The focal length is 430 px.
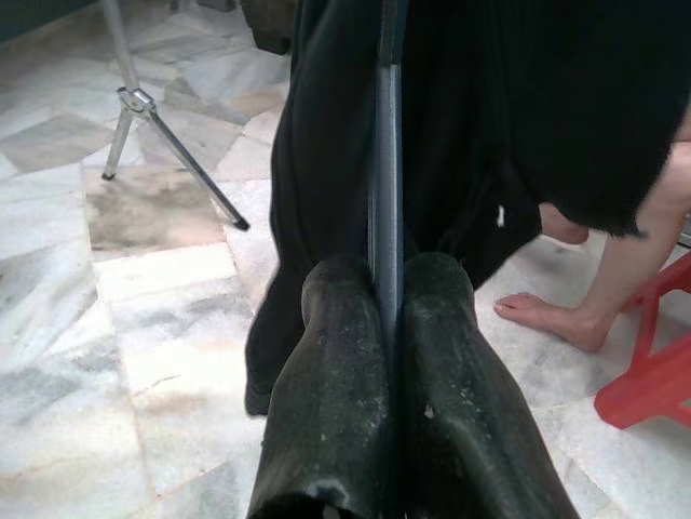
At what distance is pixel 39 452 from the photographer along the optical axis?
0.73 m

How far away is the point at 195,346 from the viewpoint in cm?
85.7

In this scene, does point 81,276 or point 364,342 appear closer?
point 364,342

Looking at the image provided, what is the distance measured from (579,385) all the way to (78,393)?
0.96 m

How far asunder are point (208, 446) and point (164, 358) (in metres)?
0.20

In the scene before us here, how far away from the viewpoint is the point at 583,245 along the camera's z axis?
1082 mm

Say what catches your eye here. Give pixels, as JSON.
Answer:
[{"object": "black hanger", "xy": [385, 250]}]

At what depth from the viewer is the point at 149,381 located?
0.81m

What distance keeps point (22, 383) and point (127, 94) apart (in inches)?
22.69

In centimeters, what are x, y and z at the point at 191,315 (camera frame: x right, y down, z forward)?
(-31.0, 10.5, 89.6)

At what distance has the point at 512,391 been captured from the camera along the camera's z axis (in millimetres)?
59

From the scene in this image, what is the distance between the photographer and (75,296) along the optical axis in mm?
903

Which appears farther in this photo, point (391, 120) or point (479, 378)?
point (391, 120)

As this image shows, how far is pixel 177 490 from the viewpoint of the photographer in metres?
0.70

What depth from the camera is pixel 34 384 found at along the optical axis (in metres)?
0.79

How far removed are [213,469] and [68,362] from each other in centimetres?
35.5

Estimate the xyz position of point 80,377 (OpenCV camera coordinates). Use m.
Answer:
(-0.487, 0.212, 0.806)

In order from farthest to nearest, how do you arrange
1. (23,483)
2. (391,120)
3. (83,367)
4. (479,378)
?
(83,367), (23,483), (391,120), (479,378)
